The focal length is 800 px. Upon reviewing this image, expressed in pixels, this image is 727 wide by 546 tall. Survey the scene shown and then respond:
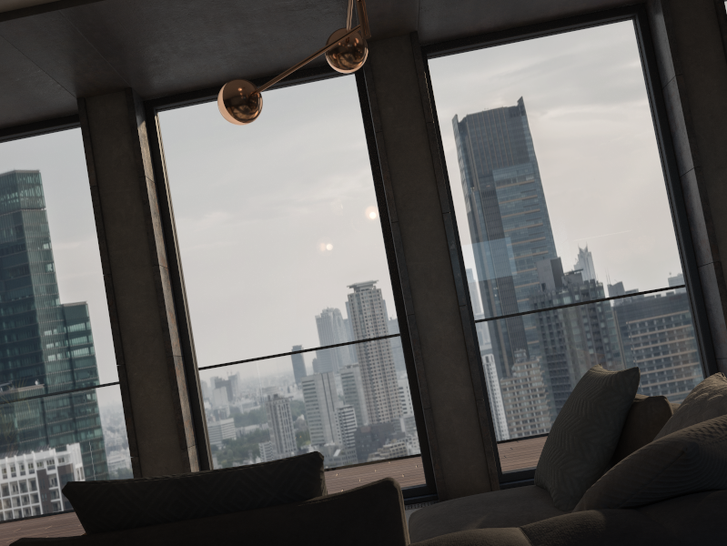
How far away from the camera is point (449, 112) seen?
5.55 metres

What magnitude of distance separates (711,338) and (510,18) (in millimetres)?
2448

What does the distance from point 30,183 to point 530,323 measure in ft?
11.8

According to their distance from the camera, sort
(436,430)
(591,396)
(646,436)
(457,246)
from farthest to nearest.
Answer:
(457,246)
(436,430)
(591,396)
(646,436)

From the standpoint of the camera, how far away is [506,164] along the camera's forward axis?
18.0 ft

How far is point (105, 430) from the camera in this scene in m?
5.40

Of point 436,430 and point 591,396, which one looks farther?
point 436,430

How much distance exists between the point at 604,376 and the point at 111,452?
382cm

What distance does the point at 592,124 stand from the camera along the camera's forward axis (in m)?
5.50

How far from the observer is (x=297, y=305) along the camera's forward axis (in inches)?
214

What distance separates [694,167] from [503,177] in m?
1.17

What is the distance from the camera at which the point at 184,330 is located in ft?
17.8

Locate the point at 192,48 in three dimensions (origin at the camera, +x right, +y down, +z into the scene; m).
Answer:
(-1.04, -1.36, 4.95)

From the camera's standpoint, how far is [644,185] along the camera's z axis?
5.44 metres

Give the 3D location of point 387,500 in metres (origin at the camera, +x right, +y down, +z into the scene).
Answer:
(0.04, 0.42, 1.48)

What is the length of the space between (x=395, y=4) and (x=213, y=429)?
116 inches

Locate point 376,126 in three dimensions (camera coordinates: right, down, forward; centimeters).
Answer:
(8, -94, 526)

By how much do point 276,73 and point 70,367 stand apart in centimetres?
247

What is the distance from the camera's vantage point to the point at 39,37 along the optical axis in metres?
4.45

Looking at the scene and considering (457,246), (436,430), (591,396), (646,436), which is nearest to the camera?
(646,436)

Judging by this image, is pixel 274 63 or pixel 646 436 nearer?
pixel 646 436

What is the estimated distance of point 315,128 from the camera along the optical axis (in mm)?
5576
